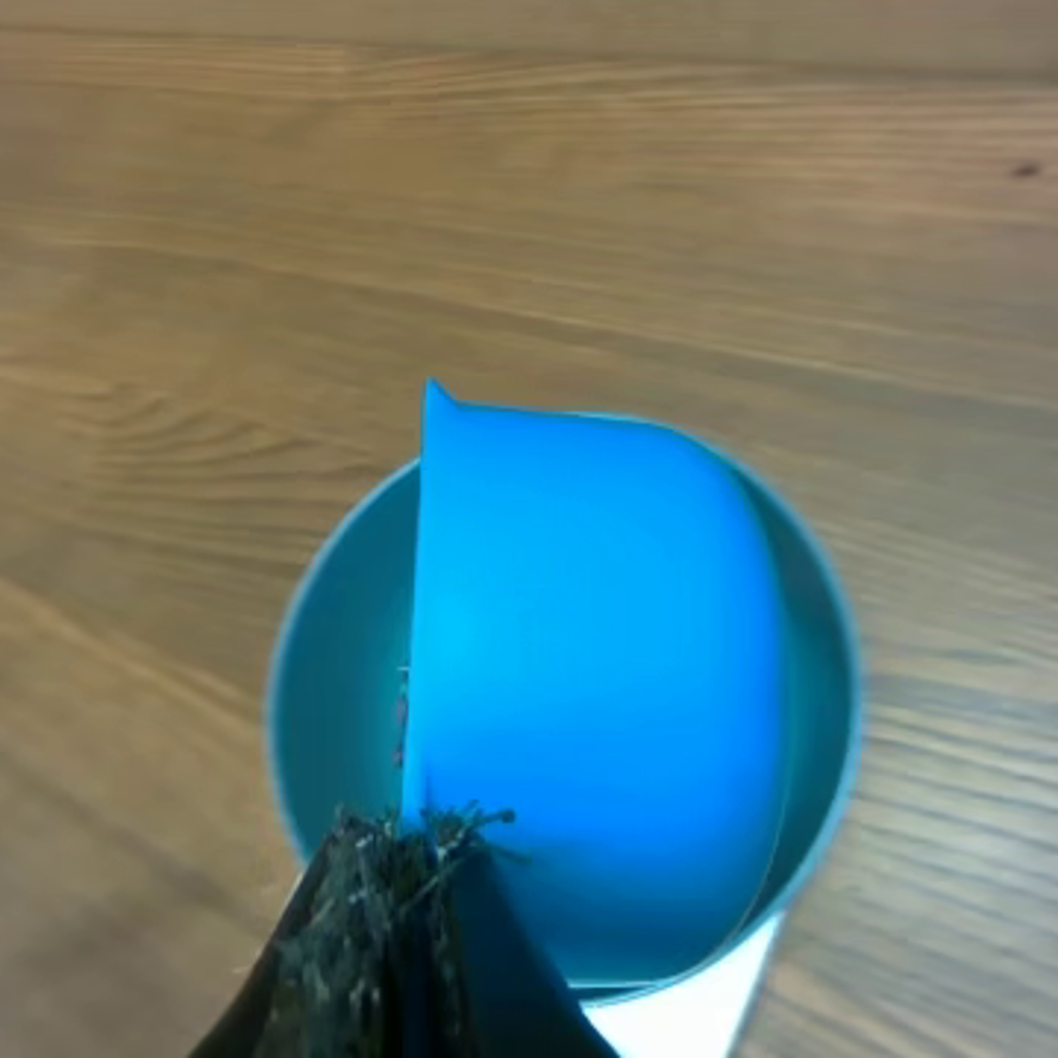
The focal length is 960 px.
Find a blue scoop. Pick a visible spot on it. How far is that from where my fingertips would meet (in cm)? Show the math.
Where the fingertips would meet: at (427, 874), depth: about 9.5 cm
Blue scoop: at (598, 709), depth: about 10.5 cm
Ahead = object depth - fingertip depth = 10.5 - 9.5 = 1.0 cm
Right of the fingertips: about 1.9 cm
Down from the fingertips: about -1.4 cm
Straight-line distance = sqrt(ahead^2 + right^2 + down^2) = sqrt(1.0^2 + 1.9^2 + (-1.4)^2) = 2.6 cm
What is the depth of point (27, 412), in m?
0.54
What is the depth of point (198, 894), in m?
0.38
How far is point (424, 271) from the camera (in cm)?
47.9
